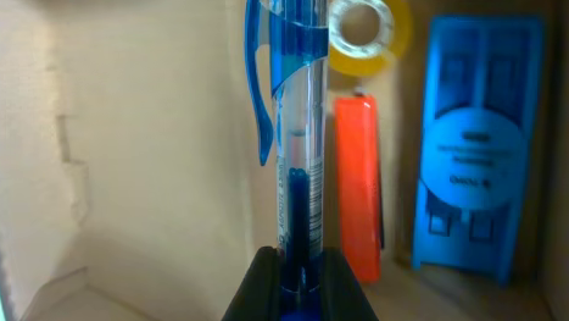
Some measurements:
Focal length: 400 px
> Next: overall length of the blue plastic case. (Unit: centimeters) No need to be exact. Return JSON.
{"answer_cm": 14}
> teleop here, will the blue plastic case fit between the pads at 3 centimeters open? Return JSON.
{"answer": false}
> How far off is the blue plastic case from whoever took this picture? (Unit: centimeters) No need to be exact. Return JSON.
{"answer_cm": 20}
